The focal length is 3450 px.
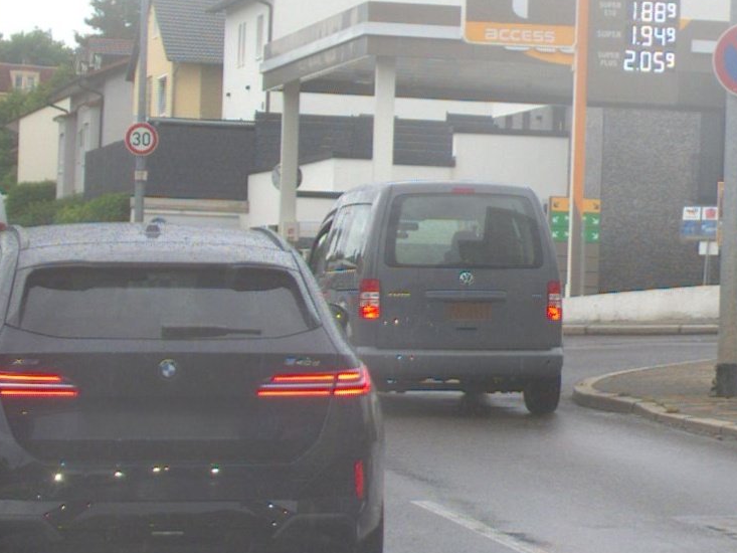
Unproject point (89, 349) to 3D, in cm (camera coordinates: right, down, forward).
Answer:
(-104, 27, 1292)

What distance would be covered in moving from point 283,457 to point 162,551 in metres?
0.57

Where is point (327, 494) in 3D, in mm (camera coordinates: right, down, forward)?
(-155, 814, 12991)

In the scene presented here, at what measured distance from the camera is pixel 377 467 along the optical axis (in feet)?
42.7

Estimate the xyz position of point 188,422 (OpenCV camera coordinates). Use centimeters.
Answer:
(-67, 54, 1295)

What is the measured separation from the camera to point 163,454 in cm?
1293

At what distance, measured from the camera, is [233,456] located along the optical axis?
12.9 meters

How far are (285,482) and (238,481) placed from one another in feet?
0.58

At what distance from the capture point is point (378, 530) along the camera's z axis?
13.0 meters

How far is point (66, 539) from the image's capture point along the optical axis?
42.2 feet

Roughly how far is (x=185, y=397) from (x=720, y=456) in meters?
9.53

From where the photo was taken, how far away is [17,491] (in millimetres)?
12908

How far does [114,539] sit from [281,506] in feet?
2.07

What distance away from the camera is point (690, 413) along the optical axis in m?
26.4

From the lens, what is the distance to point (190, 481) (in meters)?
13.0

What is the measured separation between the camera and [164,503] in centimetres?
1285
